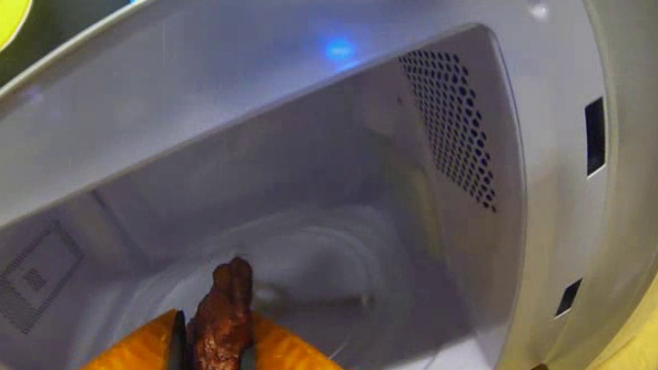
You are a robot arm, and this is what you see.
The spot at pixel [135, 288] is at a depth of 29.3 centimetres.
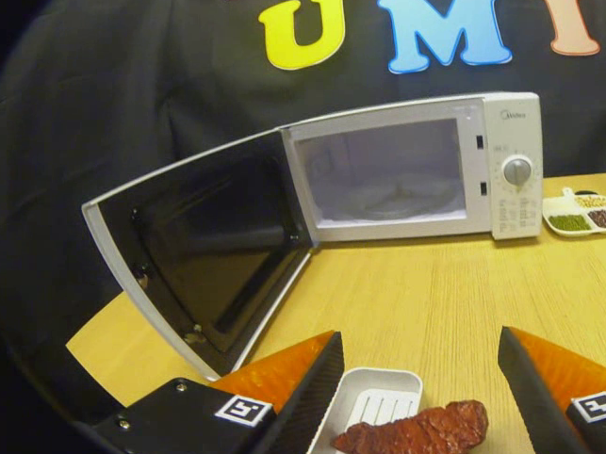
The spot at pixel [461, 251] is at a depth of 39.6 centimetres.
